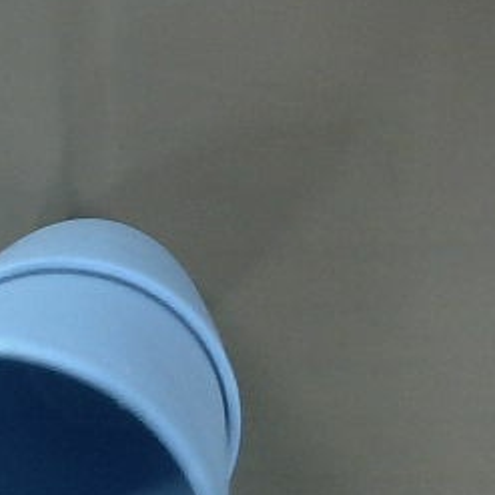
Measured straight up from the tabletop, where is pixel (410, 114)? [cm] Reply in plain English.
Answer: Measured up from the tabletop, pixel (410, 114) is at 0.0 cm.
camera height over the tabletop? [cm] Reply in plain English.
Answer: The camera is 30.0 cm above the tabletop.
